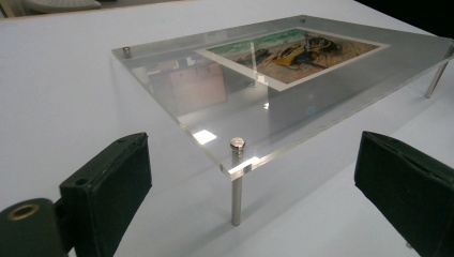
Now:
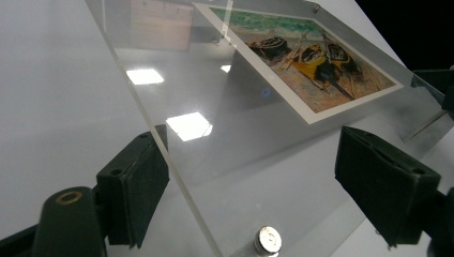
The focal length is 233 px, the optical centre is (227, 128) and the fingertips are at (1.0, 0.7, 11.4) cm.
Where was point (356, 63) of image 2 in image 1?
[336, 44]
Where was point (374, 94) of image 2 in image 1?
[351, 59]
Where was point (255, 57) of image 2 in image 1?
[239, 66]
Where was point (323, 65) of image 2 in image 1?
[301, 54]
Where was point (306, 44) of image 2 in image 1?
[287, 46]
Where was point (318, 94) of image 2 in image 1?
[292, 73]
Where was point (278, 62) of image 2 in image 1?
[259, 64]
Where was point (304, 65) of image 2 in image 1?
[282, 59]
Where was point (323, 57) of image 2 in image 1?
[302, 49]
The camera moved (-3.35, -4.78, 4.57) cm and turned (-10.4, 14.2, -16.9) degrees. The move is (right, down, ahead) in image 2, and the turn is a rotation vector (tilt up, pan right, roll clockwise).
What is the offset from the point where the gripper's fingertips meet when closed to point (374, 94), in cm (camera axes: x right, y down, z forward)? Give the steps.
Match in image 1: (351, 59)
Lens distortion: small
With the camera's turn undone = (351, 59) rotated by (10.4, -14.2, 16.9) degrees = (309, 51)
Shift in x = 309 - 374 = -65 px
Pixels from centre = 309 - 227 = 82 px
Depth = (focal length * move right - pixels from centre * move ahead) / shift = (233 * (-3.35) - 82 * 4.57) / (-65) = (-780.55 - 374.74) / (-65) = -1155.29 / (-65) = 17.8 cm
Right of the camera = (x - centre x) * depth / focal length = (374 - 227) * 17.8 / 233 = 11.2 cm
Down from the camera = (y - centre y) * depth / focal length = (94 - 128) * 17.8 / 233 = -2.6 cm
Offset = (right, down, depth) - fingertips = (11.2, -2.6, 17.8) - (1.0, 0.7, 11.4) = (10.2, -3.3, 6.4) cm
Between the fingers? no
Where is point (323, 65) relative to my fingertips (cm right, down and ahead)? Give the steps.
Match in image 1: (301, 54)
Lens distortion: small
With the camera's turn undone = (301, 54) rotated by (10.4, -14.2, 16.9) degrees = (269, 28)
Shift in x = 269 - 323 = -54 px
Pixels from centre = 269 - 227 = 42 px
Depth = (focal length * move right - pixels from centre * move ahead) / shift = (233 * (-3.35) - 42 * 4.57) / (-54) = (-780.55 - 191.94) / (-54) = -972.49 / (-54) = 18.0 cm
Right of the camera = (x - centre x) * depth / focal length = (323 - 227) * 18.0 / 233 = 7.4 cm
Down from the camera = (y - centre y) * depth / focal length = (65 - 128) * 18.0 / 233 = -4.9 cm
Offset = (right, down, depth) - fingertips = (7.4, -4.9, 18.0) - (1.0, 0.7, 11.4) = (6.4, -5.6, 6.6) cm
Between the fingers? no
